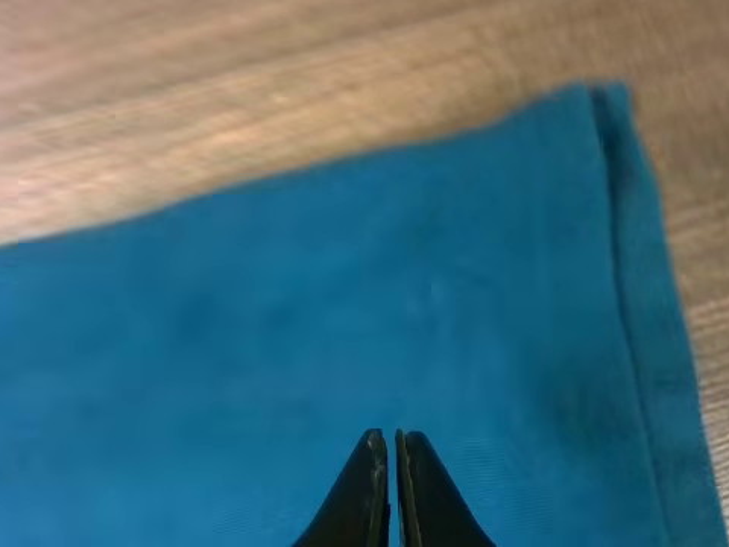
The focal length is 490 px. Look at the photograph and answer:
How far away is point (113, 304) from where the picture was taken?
16.5cm

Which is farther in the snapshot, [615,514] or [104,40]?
[104,40]

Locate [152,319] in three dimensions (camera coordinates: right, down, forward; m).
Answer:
(-0.067, 0.015, 0.163)

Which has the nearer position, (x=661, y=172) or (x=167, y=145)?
(x=661, y=172)

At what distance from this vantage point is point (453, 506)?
0.206 ft

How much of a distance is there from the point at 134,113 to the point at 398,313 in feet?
0.380

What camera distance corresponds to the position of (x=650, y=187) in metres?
0.151

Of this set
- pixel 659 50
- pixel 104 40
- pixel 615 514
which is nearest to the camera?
pixel 615 514

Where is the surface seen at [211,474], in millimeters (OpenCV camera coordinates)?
(-46, 61, 153)

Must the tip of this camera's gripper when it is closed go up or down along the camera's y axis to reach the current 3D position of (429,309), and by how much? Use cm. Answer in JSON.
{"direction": "up", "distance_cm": 2.3}

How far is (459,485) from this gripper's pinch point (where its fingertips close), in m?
0.061

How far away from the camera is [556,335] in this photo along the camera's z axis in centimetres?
14.8

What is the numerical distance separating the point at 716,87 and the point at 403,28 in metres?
0.107

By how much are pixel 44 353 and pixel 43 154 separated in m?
0.069

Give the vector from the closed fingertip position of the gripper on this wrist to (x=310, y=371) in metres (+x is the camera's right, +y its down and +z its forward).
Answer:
(-0.024, -0.004, 0.060)

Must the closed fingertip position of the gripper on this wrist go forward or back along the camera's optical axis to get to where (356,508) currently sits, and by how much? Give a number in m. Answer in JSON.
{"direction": "back", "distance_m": 0.031}

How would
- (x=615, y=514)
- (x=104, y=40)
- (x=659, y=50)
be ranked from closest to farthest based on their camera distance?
1. (x=615, y=514)
2. (x=659, y=50)
3. (x=104, y=40)

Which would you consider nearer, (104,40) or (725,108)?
(725,108)

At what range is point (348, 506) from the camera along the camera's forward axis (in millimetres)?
64

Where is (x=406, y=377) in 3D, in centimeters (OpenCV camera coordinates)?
(1.3, 3.2, 15.1)

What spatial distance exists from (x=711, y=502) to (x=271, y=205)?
161mm

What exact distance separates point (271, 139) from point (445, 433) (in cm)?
11.1

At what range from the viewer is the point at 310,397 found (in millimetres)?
153

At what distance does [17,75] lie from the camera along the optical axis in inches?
7.27

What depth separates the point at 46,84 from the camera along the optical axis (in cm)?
18.3

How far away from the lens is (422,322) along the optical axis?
0.502ft

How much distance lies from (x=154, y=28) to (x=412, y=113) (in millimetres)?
99
